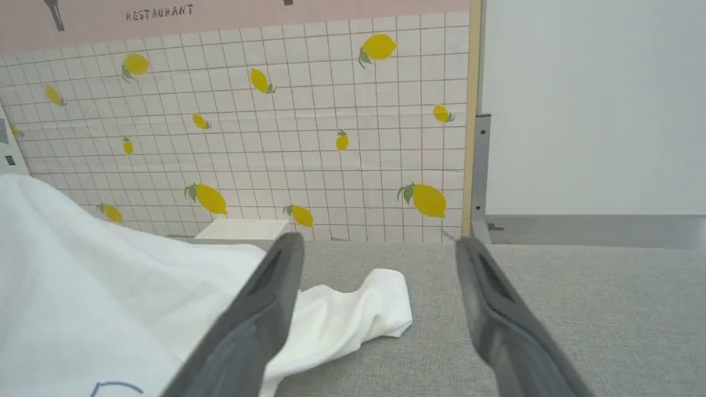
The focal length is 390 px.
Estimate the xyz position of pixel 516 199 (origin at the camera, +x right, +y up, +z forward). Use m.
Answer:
(0.466, -0.002, 1.095)

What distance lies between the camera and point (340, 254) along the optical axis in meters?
0.440

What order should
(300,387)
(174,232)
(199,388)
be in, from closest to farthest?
1. (199,388)
2. (300,387)
3. (174,232)

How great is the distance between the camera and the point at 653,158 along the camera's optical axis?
97.5 cm

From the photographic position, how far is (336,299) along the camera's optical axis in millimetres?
329

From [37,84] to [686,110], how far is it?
168.4cm

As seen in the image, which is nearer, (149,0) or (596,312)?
(596,312)

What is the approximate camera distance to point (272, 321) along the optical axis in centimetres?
8.3

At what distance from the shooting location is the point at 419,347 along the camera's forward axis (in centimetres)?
29.3

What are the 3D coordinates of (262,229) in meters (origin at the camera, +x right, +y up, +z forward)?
(-0.240, -0.083, 1.034)

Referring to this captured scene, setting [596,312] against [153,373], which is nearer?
[153,373]

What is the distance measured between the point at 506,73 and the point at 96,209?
48.45 inches

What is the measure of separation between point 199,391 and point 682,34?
3.896 ft

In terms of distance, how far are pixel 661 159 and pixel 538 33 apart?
0.467 meters

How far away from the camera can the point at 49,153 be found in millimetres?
1137

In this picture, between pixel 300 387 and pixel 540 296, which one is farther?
pixel 540 296

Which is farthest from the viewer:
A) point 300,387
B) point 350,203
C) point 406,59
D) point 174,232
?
point 174,232

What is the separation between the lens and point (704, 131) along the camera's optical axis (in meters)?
0.923

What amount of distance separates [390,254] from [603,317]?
21.0 cm

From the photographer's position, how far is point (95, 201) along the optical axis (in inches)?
46.21

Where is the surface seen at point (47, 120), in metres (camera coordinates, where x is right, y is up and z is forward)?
(-0.859, 0.220, 1.092)

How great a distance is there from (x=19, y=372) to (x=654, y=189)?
4.182ft

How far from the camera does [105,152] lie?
1099 millimetres
